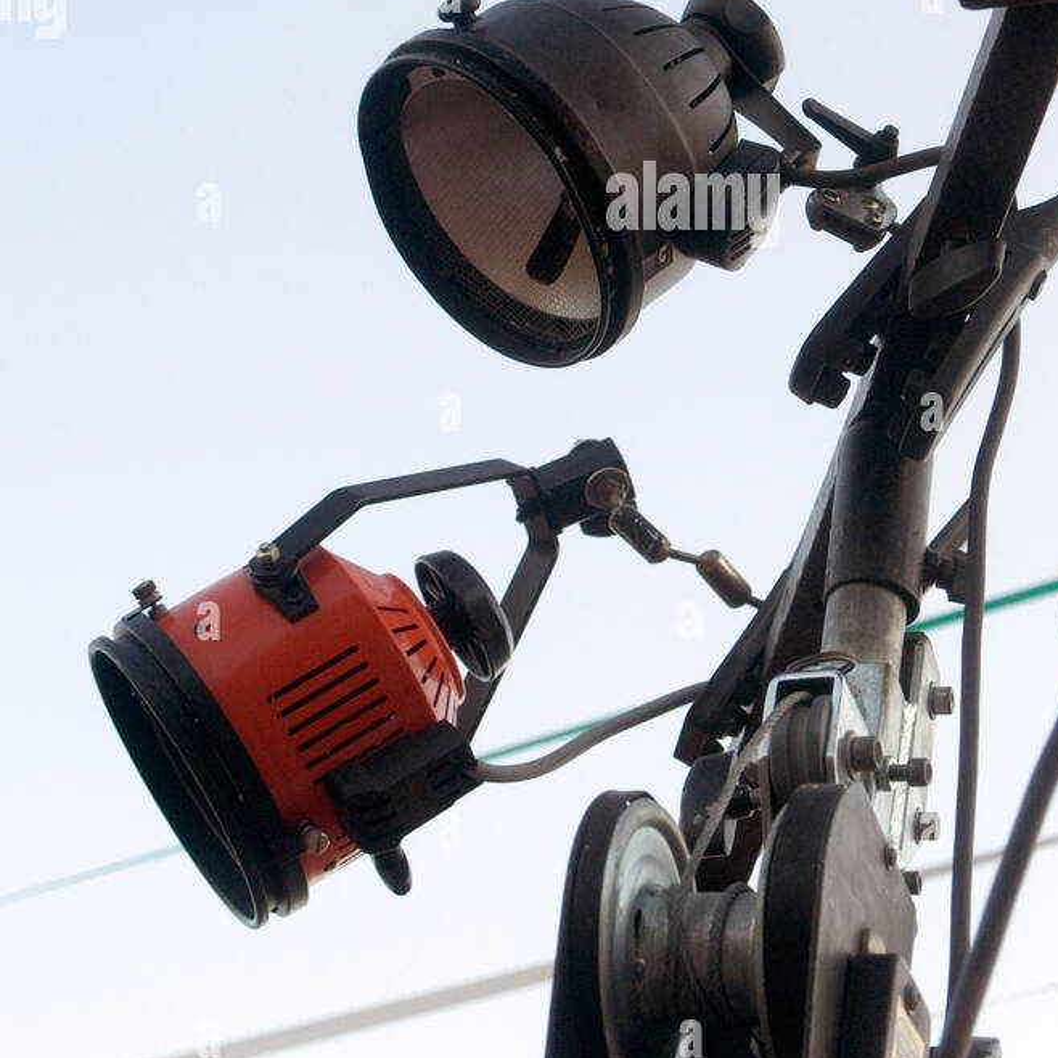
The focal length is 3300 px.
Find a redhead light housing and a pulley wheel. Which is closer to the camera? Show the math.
Redhead light housing: at (332, 687), depth ~ 177.8 cm
Pulley wheel: at (623, 934), depth ~ 149.6 cm
Compare the depths: 149.6 < 177.8
Answer: pulley wheel
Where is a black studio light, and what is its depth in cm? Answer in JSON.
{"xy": [573, 158], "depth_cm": 169.9}
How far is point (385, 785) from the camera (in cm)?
175.4
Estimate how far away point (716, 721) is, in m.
1.847
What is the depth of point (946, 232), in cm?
176.5
